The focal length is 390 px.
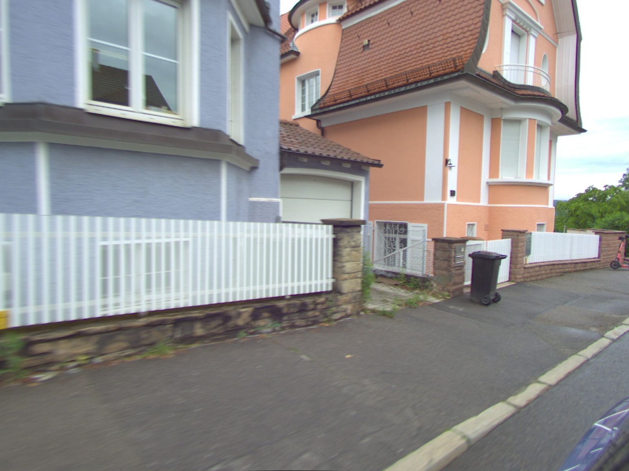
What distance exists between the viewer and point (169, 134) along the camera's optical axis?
4617 mm

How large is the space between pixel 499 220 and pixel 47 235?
12599 mm

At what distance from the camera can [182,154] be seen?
4.73 m

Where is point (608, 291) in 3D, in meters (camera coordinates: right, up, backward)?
(6.65, -1.23, -9.25)

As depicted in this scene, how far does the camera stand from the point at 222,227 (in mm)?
5110

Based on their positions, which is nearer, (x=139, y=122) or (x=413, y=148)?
(x=139, y=122)

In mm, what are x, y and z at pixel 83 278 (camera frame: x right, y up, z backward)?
(-2063, -372, -3384)

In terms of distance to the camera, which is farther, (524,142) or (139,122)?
(524,142)

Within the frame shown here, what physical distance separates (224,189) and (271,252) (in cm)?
111

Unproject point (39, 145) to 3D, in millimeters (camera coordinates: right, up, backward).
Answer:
(-2727, 862, -3712)

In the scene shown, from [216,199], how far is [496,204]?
10.5 metres

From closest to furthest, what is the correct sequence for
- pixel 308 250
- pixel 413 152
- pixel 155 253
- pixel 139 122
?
pixel 155 253
pixel 139 122
pixel 308 250
pixel 413 152

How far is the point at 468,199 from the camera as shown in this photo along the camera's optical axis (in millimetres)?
11970

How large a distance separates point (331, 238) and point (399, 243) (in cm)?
760

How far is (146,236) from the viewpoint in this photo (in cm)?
372

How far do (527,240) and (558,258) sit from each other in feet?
10.8

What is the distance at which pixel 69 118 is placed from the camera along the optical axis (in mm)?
3880

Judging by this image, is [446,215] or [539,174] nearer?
[446,215]

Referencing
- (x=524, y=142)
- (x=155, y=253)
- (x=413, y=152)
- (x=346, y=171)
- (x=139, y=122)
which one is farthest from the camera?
(x=524, y=142)

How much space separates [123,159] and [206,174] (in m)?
1.00

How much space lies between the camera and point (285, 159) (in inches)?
275

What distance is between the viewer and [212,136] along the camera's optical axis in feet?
16.4

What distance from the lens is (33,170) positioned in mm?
3734
